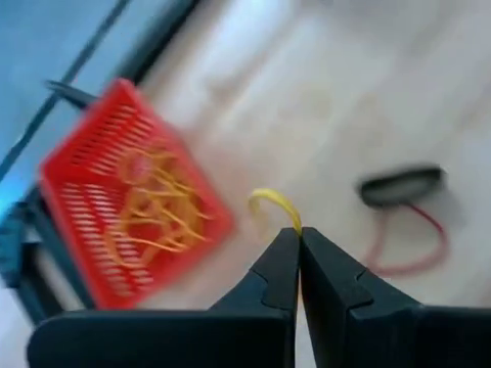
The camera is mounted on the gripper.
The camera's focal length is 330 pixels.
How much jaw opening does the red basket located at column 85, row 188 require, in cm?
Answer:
11.4
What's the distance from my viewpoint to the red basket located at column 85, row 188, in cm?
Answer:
30.0
